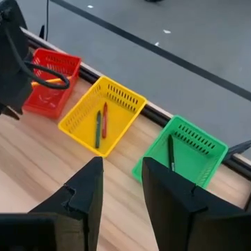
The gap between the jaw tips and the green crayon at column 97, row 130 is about 38 centimetres.
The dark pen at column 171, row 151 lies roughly 37 centimetres from the fingertips.
